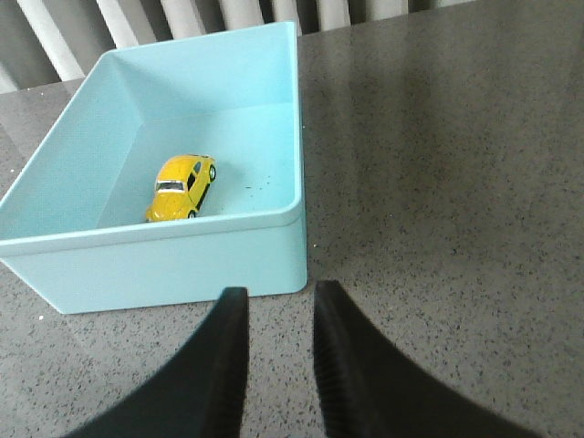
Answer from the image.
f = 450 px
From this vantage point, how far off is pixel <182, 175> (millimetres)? It's roughly 441 millimeters from the lens.
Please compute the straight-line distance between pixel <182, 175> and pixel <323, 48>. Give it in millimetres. The distance is about 360 millimeters.
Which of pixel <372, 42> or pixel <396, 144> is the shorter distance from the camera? That would be pixel <396, 144>.
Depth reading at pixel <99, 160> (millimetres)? Roughly 491 millimeters.
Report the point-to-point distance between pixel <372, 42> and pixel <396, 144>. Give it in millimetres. My estimate is 257 millimeters.
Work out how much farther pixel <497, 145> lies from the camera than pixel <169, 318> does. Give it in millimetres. Roughly 91 millimeters.
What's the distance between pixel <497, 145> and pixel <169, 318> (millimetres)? 360 millimeters
